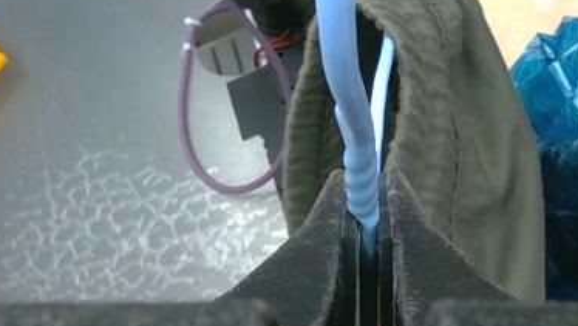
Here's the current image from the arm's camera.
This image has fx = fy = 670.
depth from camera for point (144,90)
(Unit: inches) 27.7 inches
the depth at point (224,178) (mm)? 639 millimetres
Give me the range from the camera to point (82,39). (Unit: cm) 75.5 centimetres
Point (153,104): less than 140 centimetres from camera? yes
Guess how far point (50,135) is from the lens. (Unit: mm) 726 millimetres
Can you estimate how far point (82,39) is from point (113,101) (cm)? 9.4 centimetres
